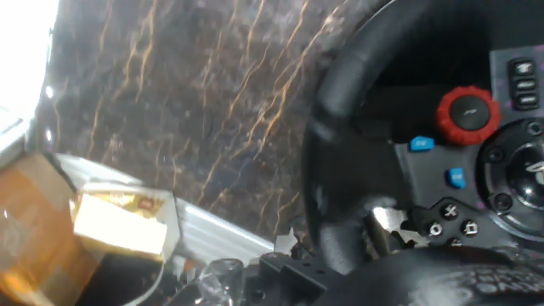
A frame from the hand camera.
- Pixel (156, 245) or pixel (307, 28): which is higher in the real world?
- pixel (156, 245)
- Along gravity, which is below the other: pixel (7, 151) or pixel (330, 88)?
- pixel (7, 151)
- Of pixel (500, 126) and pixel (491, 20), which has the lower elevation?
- pixel (491, 20)
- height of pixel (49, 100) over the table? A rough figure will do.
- 0cm
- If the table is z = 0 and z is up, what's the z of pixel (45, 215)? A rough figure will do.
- 6cm
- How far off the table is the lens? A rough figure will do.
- 36cm
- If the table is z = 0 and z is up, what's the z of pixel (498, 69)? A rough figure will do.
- 12cm
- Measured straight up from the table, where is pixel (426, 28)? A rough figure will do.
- 11cm
